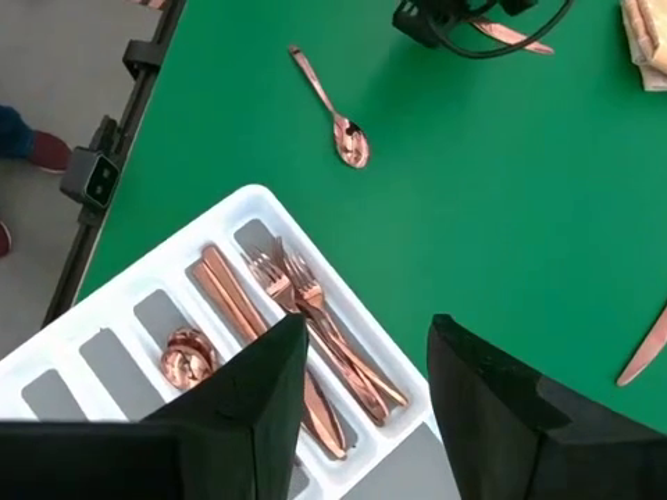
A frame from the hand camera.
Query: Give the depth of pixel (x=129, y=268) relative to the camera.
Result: 15.1 inches.
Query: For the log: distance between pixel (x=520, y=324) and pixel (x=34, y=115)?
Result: 56.8 inches.
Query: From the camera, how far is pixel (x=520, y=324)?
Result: 18.1 inches.
